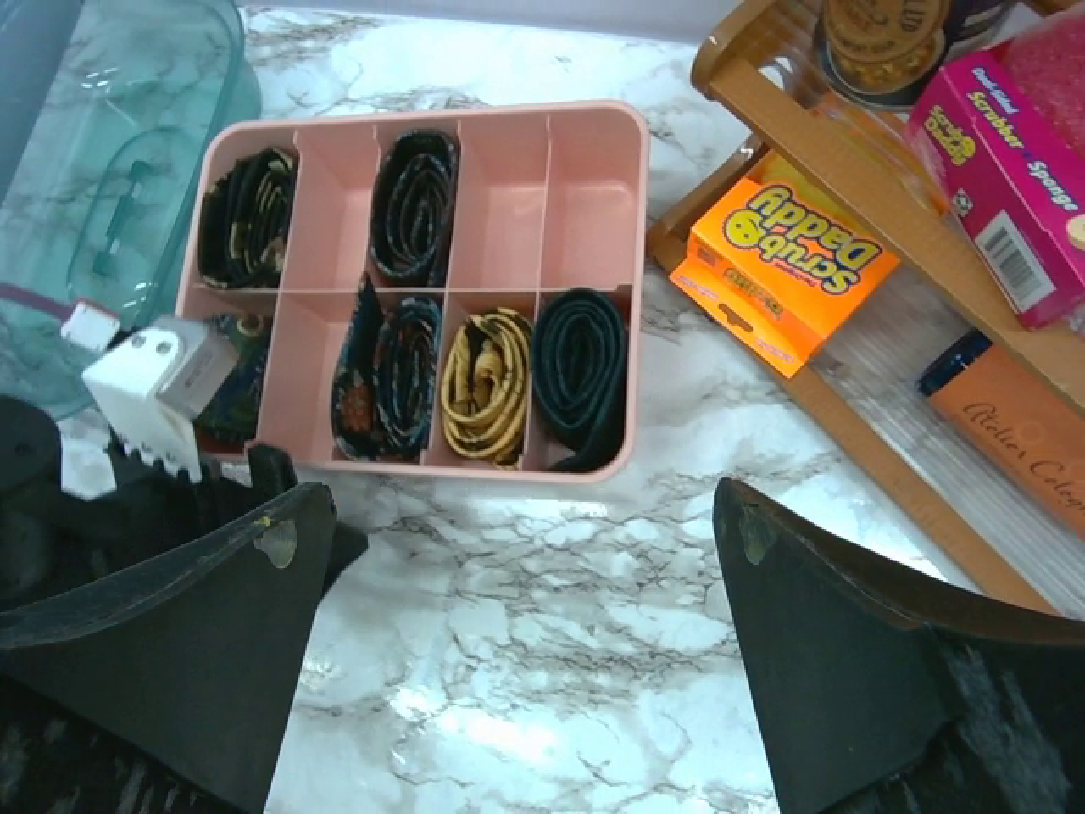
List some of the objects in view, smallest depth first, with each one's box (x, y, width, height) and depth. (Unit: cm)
1. pink sponge box: [907, 51, 178, 278], 24.0 cm
2. orange box: [670, 154, 229, 224], 38.9 cm
3. dark green rolled tie: [531, 288, 98, 185], 39.6 cm
4. yellow rolled tie: [441, 307, 91, 161], 41.3 cm
5. dark patterned rolled tie: [331, 278, 110, 183], 42.2 cm
6. dark patterned rolled tie: [370, 131, 89, 156], 44.5 cm
7. pink compartment tray: [176, 102, 473, 380], 44.8 cm
8. dark patterned rolled tie: [197, 148, 101, 140], 46.3 cm
9. teal transparent plastic container: [0, 0, 261, 419], 57.5 cm

